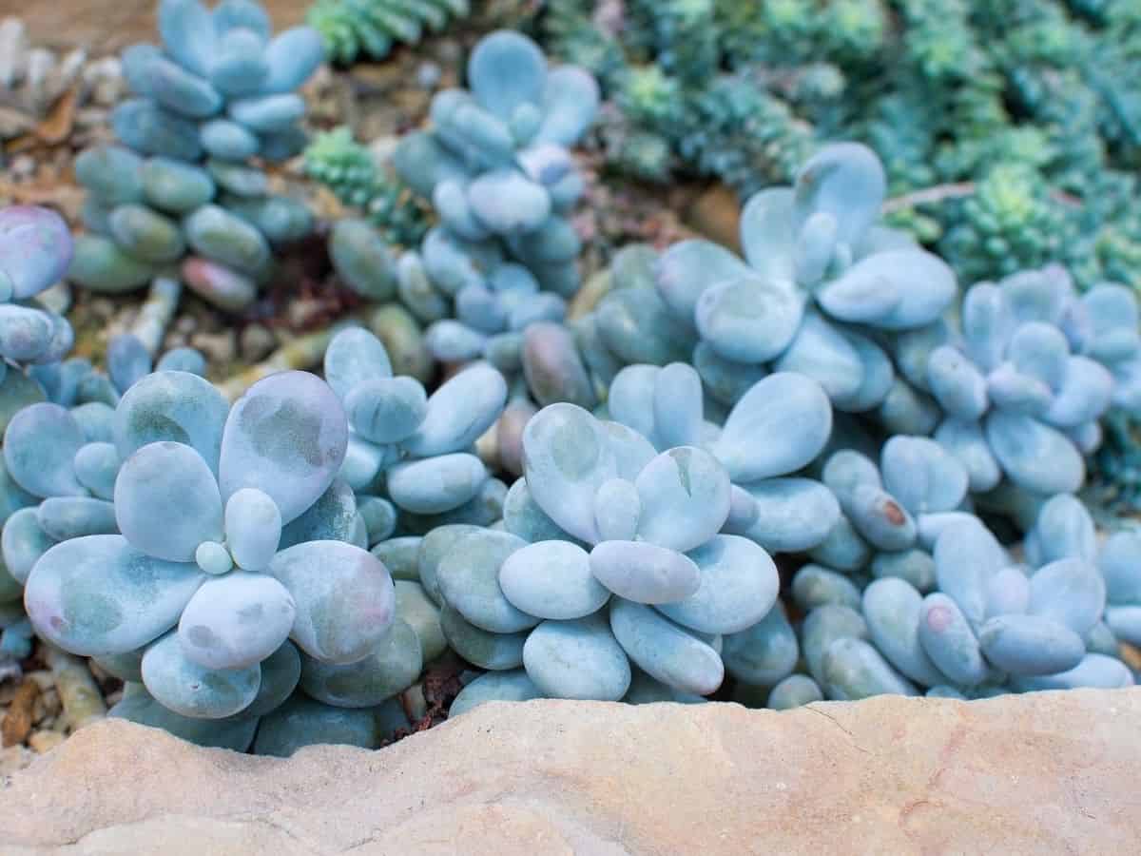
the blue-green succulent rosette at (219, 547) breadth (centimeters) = 8.4
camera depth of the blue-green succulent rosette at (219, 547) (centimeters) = 38.0
